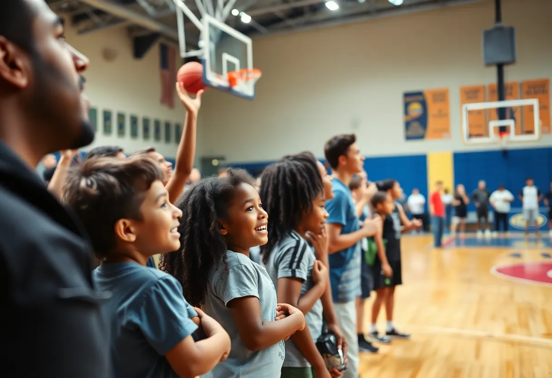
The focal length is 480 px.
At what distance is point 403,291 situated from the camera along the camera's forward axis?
6352 millimetres

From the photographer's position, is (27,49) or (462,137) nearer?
(27,49)

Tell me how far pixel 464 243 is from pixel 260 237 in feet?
35.3

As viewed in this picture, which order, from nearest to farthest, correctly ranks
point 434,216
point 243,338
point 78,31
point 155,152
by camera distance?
1. point 243,338
2. point 155,152
3. point 434,216
4. point 78,31

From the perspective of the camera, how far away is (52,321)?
0.54 m

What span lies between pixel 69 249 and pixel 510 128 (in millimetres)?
11974

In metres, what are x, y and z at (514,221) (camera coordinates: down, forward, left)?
(0.91, 13.41, -6.71)

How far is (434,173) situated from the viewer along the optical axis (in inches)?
577

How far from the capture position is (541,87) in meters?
13.6

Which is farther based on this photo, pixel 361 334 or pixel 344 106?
pixel 344 106

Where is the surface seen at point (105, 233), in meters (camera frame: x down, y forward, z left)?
(0.10, 1.12, 0.40)

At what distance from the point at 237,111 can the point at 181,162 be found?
15560mm

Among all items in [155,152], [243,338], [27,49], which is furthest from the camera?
[155,152]

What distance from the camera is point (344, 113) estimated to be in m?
15.8

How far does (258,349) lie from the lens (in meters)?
1.55

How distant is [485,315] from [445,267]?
3126 millimetres

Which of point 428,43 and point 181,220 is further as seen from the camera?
point 428,43

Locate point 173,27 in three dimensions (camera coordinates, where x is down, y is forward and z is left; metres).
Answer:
(-5.25, 15.48, 3.32)

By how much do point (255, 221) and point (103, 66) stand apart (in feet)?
43.5

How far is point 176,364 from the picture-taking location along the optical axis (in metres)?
1.07

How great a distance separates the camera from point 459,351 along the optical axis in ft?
12.9

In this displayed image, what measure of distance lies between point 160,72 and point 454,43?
932 cm

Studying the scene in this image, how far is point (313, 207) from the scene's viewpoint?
229 cm
